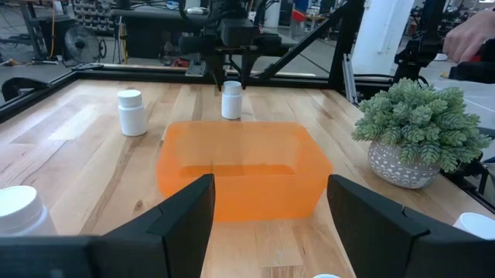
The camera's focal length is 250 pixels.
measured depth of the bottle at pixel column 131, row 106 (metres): 0.411
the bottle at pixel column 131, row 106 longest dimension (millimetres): 78
